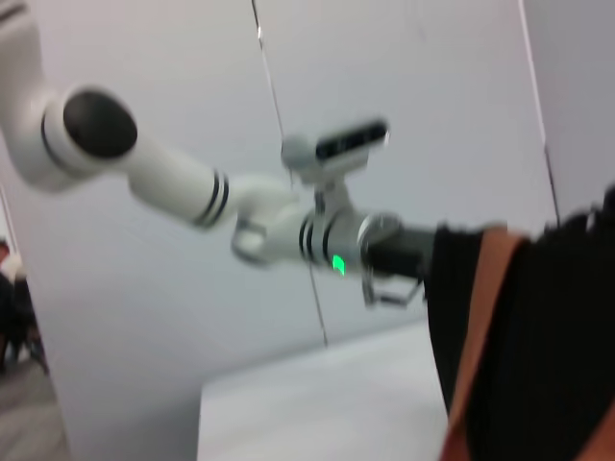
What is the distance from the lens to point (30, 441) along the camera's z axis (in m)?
2.696

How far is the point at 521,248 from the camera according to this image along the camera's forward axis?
33.9cm

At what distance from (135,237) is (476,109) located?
55.5cm

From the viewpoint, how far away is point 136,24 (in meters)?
0.822

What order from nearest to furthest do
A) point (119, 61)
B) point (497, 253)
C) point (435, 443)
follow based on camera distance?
1. point (497, 253)
2. point (435, 443)
3. point (119, 61)

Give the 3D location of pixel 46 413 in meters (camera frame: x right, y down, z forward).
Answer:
(-1.374, 0.934, 3.018)

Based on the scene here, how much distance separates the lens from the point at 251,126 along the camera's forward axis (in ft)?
2.820

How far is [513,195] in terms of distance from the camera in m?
0.941

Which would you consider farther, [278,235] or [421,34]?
[421,34]

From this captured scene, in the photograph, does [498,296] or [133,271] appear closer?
[498,296]

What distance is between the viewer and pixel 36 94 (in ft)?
1.466

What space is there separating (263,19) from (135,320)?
477 mm

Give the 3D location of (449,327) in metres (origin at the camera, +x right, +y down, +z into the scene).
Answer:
(0.093, 0.066, 0.402)

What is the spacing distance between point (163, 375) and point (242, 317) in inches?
5.57

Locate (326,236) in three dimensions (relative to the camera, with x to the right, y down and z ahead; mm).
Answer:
(11, 5, 536)

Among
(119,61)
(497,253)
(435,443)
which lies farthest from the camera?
(119,61)

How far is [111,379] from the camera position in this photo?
85.5cm

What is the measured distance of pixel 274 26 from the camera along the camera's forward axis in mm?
856

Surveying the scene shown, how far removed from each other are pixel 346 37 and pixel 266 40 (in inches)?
4.71

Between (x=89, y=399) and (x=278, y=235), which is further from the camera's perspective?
(x=89, y=399)

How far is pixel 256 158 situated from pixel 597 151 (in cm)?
50.6

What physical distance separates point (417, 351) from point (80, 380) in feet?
1.594

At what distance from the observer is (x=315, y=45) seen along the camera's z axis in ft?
2.845
